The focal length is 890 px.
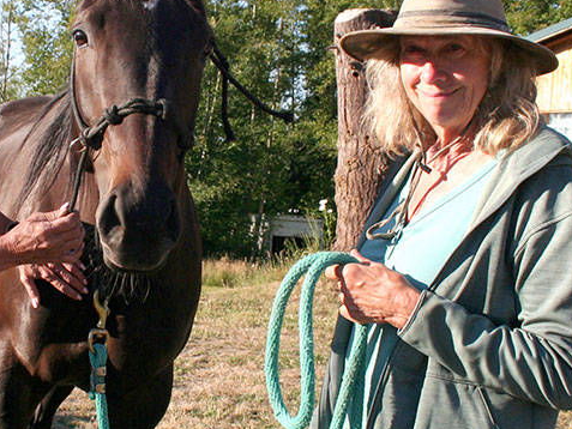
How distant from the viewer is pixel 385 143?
7.45 feet

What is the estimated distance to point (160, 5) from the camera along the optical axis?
2.43 meters

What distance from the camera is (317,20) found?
32.5 meters

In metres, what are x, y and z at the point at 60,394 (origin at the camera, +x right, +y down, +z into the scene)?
(-0.94, 0.75, 3.60)

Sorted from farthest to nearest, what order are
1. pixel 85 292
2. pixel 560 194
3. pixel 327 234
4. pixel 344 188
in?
pixel 327 234
pixel 344 188
pixel 85 292
pixel 560 194

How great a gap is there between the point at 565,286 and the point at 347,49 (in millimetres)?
778

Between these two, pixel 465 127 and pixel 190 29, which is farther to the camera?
pixel 190 29

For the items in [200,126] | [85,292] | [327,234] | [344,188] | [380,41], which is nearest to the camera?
[380,41]

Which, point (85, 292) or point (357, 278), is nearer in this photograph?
point (357, 278)

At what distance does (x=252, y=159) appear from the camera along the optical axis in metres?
27.9

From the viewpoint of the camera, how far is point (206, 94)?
23133 mm

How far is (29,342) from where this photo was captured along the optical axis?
2.76 m

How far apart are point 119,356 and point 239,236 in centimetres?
2502

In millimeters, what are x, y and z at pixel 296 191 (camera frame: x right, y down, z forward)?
(289, -785, 30757)

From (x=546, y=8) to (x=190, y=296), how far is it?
27.1m

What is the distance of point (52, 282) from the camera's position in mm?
2409

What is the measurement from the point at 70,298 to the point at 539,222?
5.05 feet

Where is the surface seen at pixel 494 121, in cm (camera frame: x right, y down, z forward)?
(42, -19, 190)

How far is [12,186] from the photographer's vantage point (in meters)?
3.46

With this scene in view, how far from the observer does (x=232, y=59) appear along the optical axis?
2868cm

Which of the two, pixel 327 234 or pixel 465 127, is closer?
pixel 465 127

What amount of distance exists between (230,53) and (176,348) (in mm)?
25850

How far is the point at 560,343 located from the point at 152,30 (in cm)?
134
